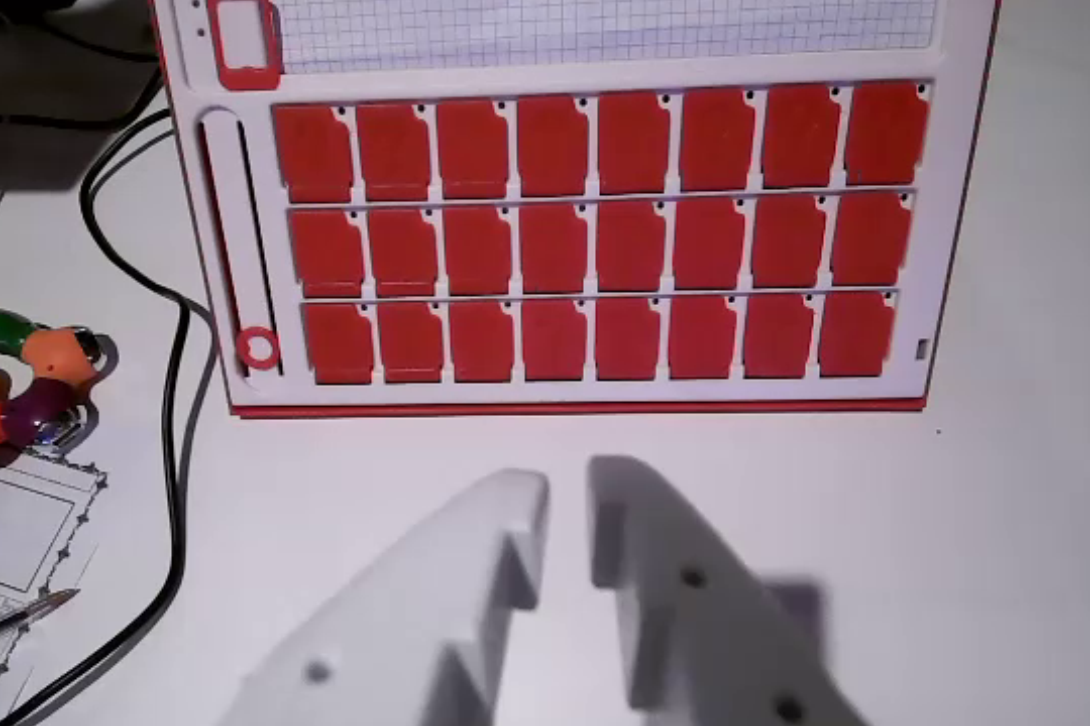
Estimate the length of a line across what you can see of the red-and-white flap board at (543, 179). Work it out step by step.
Actual size ≈ 30.4 cm
Opposite edges: (188, 179), (965, 179)
Apparent size = 965 − 188 = 777 px
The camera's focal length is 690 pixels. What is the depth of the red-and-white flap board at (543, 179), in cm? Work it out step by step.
Distance = focal length × actual size / apparent size = 690 × 30.4 / 777 = 27.0 cm
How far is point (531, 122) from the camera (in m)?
0.27
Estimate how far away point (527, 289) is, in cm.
29.4
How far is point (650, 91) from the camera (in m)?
0.26
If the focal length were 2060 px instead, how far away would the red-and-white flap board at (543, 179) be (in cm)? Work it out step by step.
Distance = focal length × actual size / apparent size = 2060 × 30.4 / 777 = 80.6 cm
